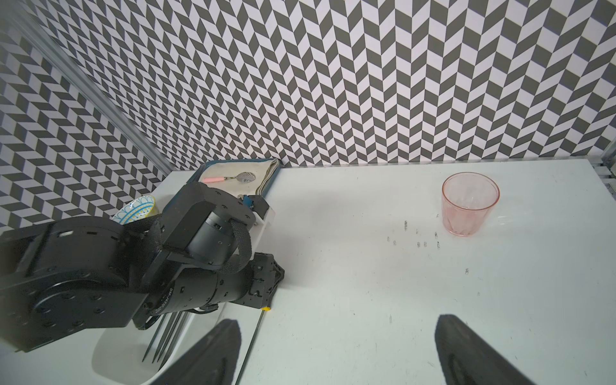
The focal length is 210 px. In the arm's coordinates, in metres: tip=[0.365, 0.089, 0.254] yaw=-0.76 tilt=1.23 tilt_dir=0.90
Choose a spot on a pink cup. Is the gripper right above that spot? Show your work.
Pink cup: pixel (471, 193)
Spot straight below the gripper: below the image
Gap right in the image ≈ 0.196 m
Gap up in the image ≈ 0.222 m
Image right, in the arm's axes = (cos(yaw), sin(yaw)) = (cos(-0.76), sin(-0.76)) = (0.725, -0.689)
Image up, in the arm's axes = (-sin(yaw), cos(yaw)) = (0.689, 0.725)
Move = gap right × image right + gap up × image up = 0.196 × (0.725, -0.689) + 0.222 × (0.689, 0.725) = (0.295, 0.026) m
New position = tip + move = (0.365, 0.089) + (0.295, 0.026) = (0.660, 0.115) m
Distance to move = √(0.295² + 0.026²) = 0.296 m
Lined up (within 0.02 m)? 0.296 ≥ 0.02, so no
